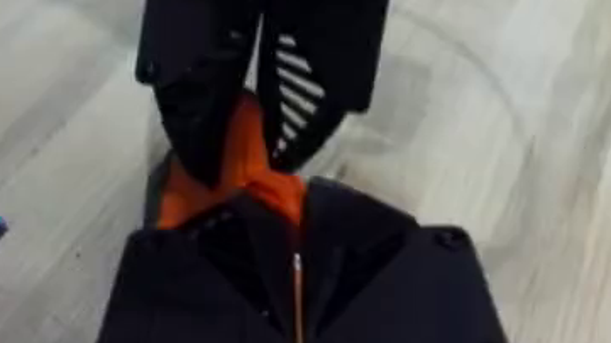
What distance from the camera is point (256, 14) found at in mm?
219

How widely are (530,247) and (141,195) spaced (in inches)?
8.41

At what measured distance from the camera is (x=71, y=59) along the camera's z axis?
0.347 metres

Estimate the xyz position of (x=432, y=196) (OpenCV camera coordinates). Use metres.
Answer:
(0.071, 0.014, 0.351)

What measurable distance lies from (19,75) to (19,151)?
48 millimetres

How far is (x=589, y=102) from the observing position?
1.341 feet

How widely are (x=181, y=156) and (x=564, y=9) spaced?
329mm

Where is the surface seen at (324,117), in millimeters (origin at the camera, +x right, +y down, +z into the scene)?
(7, -21, 238)

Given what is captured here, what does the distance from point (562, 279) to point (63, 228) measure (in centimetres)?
26.3

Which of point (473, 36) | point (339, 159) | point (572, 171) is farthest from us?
point (473, 36)

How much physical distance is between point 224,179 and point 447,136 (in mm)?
180

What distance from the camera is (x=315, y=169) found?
34.4 centimetres

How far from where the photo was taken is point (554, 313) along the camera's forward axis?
333 mm

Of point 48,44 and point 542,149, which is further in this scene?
point 542,149

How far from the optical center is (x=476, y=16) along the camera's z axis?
425mm

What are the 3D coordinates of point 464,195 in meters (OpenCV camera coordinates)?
(0.091, 0.013, 0.356)

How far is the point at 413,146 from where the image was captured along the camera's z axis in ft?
1.198

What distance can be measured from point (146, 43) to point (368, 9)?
0.262 ft

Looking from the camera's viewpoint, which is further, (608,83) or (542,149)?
(608,83)

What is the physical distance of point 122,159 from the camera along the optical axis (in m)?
0.325

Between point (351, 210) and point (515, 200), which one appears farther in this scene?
point (515, 200)

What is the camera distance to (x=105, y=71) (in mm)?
348

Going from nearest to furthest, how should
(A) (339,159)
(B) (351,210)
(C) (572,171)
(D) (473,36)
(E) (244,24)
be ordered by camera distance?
(B) (351,210) → (E) (244,24) → (A) (339,159) → (C) (572,171) → (D) (473,36)
